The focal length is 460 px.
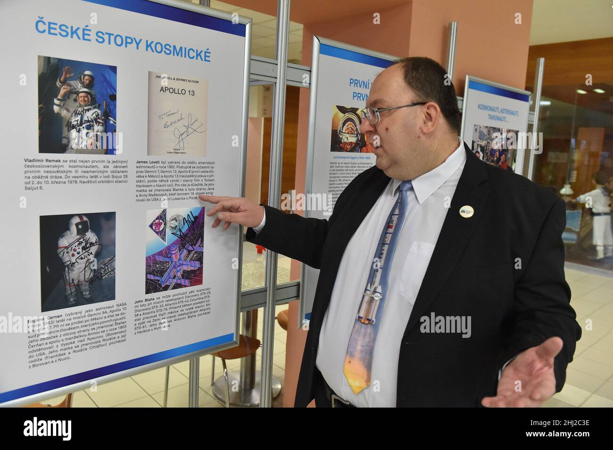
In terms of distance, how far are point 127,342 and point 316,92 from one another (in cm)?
132

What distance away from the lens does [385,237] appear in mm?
1651

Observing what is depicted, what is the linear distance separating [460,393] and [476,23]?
9.18 feet

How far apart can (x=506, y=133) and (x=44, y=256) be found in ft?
10.6

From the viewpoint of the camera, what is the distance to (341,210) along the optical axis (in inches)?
74.1

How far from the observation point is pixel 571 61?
309 inches

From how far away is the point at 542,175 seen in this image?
30.9ft

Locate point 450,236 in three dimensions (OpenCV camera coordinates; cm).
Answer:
(46, 4, 150)

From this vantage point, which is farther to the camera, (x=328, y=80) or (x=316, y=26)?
(x=316, y=26)

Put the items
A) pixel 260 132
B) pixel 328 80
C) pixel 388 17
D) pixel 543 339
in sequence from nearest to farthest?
pixel 543 339
pixel 328 80
pixel 388 17
pixel 260 132

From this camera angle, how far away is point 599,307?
665cm

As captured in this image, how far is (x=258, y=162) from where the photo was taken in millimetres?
9945

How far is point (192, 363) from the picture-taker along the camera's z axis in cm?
202

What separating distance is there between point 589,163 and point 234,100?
881 cm

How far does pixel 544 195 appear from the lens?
1.49 meters

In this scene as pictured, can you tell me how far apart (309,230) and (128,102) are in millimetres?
837

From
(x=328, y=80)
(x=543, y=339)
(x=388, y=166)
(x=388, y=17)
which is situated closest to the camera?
(x=543, y=339)

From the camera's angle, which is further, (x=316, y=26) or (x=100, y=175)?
(x=316, y=26)

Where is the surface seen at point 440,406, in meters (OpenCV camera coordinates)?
(0.43, 0.58, 1.48)

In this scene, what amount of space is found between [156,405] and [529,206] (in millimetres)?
3329

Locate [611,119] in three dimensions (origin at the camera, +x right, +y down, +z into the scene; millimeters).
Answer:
(5439, -1873, 8273)

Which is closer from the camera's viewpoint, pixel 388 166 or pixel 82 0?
pixel 82 0

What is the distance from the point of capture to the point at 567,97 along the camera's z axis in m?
8.66
